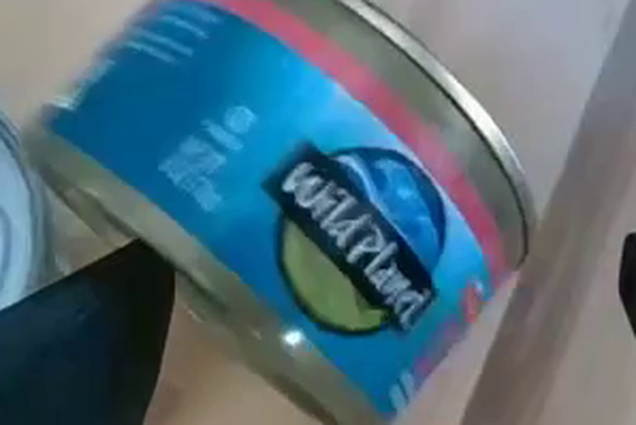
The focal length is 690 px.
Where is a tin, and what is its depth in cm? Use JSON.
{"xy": [265, 133], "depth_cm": 9.1}
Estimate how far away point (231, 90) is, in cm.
9.3
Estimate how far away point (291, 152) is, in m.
0.091
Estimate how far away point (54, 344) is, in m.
0.071
